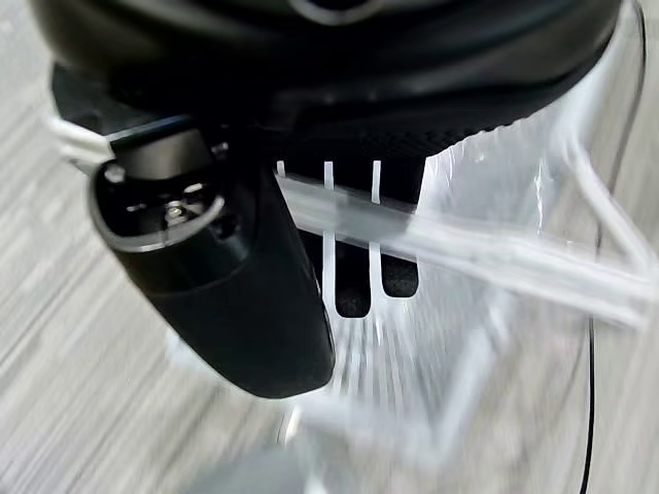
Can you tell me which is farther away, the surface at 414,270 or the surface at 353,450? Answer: the surface at 353,450
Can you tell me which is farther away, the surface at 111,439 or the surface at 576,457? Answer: the surface at 111,439
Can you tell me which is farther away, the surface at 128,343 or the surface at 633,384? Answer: the surface at 128,343
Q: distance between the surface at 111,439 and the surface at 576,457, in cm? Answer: 84.1cm
